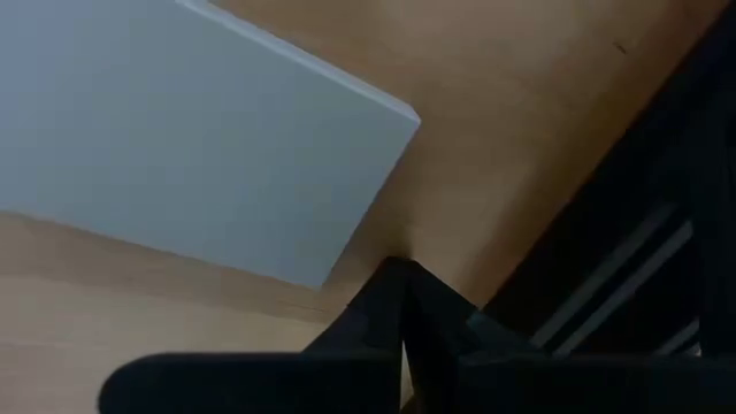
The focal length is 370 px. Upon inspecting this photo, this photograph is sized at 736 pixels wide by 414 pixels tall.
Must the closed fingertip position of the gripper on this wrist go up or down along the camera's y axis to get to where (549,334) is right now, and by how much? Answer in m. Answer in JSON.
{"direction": "down", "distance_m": 0.022}

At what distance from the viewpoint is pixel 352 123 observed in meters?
0.081

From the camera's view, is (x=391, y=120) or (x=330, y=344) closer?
(x=330, y=344)

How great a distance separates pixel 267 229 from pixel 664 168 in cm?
10.4

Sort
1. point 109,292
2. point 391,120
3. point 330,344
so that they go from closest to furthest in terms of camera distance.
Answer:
point 330,344, point 391,120, point 109,292

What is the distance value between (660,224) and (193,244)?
0.125 meters

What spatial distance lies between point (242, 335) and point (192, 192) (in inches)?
2.38

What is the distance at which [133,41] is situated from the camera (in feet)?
0.222

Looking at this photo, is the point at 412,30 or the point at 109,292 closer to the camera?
the point at 412,30

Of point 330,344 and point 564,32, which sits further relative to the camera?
point 564,32

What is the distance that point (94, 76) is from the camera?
0.229ft

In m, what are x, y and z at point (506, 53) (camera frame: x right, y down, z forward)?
(0.031, -0.035, 0.084)

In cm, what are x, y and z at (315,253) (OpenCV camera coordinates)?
(-1.4, 1.2, 9.9)

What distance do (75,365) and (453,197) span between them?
134 millimetres

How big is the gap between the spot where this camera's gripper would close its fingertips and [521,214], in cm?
3.8

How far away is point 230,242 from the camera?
9.3 centimetres

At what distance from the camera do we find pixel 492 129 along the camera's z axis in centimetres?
9.4

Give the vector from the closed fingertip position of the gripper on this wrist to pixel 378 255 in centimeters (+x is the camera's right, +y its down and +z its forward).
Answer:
(-0.8, -0.4, 0.3)

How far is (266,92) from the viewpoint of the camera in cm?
7.5

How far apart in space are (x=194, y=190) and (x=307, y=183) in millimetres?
25

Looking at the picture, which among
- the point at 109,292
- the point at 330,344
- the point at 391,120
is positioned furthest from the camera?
the point at 109,292

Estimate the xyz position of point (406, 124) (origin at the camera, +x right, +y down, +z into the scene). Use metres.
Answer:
(0.008, -0.019, 0.083)

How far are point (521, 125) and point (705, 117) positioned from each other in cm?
4.4

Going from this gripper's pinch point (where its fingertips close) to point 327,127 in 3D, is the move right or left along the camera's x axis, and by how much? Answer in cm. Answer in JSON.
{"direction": "left", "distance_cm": 2.0}

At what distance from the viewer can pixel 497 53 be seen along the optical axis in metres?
0.084

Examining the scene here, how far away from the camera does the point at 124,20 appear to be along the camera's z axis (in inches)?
2.59

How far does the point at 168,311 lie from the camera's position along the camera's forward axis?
11.4 cm
